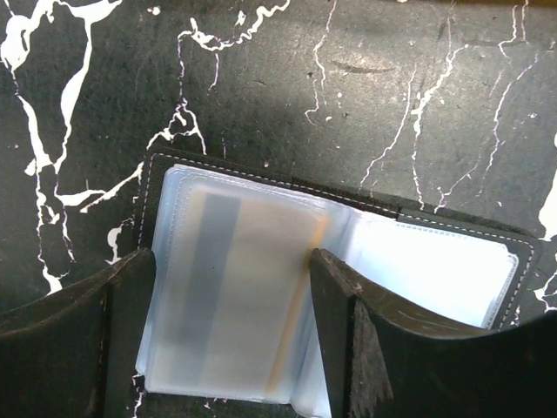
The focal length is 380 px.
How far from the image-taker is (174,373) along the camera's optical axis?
16.3 cm

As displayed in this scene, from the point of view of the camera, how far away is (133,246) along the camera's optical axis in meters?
0.16

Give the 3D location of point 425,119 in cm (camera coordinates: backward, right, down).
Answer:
(-14.5, 5.4, -3.3)

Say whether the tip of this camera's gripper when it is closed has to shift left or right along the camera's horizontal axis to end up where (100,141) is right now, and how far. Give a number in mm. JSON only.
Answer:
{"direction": "left", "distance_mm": 53}

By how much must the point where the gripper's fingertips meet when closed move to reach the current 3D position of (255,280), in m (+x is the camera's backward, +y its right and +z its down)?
(-0.014, 0.009, 0.012)

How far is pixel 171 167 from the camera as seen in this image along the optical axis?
5.91 inches

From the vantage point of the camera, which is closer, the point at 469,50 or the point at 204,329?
the point at 469,50

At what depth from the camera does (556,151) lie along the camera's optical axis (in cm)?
14.7

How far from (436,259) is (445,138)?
48mm

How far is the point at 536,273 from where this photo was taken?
6.25 inches

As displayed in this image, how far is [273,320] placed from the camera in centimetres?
16.6

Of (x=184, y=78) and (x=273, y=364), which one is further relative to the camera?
(x=273, y=364)

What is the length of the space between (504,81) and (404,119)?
0.04 m

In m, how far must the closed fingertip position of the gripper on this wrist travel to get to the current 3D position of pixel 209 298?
0.03

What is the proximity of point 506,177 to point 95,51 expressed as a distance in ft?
0.54

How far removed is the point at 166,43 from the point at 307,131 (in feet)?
0.20

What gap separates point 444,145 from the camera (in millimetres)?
147

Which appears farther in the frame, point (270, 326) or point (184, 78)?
point (270, 326)

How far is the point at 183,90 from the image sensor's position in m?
0.14

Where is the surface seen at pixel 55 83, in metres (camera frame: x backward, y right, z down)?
(-0.143, -0.089, -0.050)

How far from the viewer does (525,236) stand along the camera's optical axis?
15.5 cm

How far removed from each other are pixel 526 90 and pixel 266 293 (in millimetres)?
125

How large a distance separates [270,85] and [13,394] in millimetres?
122

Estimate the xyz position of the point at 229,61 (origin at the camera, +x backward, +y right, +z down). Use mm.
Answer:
(-141, -19, -55)

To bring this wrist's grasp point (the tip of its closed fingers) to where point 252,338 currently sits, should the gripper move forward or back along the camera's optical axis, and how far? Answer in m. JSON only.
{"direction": "forward", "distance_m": 0.020}
